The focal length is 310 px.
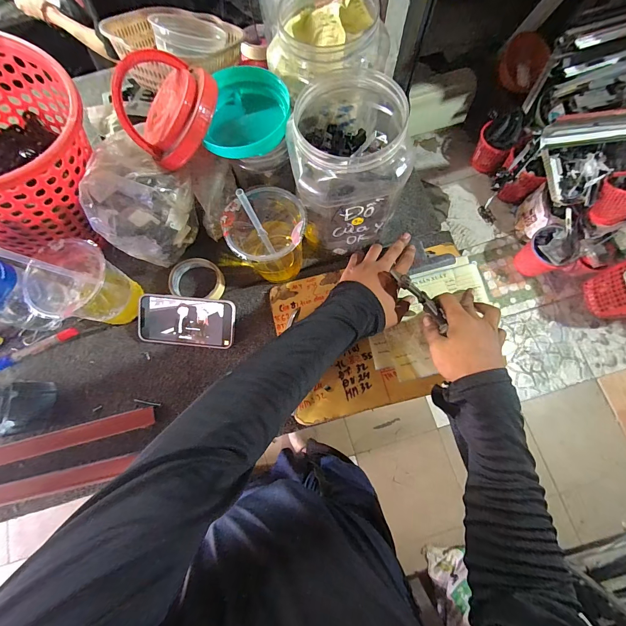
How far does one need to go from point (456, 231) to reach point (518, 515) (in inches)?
61.87

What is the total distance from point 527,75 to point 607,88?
49.6cm

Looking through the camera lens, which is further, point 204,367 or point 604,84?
point 604,84

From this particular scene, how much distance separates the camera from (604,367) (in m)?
1.516

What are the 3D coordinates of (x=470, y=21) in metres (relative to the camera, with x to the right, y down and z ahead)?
(0.826, -1.529, 1.609)

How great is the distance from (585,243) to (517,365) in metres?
0.630

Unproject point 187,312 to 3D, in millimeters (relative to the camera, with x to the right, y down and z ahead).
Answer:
(-208, -1, 511)

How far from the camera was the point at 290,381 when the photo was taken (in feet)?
1.062

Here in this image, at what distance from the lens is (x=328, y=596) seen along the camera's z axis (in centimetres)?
24.2

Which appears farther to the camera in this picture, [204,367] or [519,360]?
[519,360]

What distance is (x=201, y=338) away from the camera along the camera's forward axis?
517mm

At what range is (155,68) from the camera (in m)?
0.520

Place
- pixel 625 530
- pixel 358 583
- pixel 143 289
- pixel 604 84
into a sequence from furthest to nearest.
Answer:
pixel 625 530, pixel 604 84, pixel 143 289, pixel 358 583

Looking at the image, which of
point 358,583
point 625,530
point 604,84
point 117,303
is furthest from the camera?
point 625,530

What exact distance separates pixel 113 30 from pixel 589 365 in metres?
2.115

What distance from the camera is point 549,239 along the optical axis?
4.548ft

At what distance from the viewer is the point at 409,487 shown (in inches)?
54.96

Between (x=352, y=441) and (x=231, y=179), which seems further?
(x=352, y=441)

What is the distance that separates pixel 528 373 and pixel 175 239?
1695 millimetres

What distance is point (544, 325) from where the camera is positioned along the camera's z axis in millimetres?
1543

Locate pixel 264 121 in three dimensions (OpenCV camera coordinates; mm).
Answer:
(-73, -287, 459)

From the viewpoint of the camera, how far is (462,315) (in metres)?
0.416

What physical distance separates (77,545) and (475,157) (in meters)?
2.060
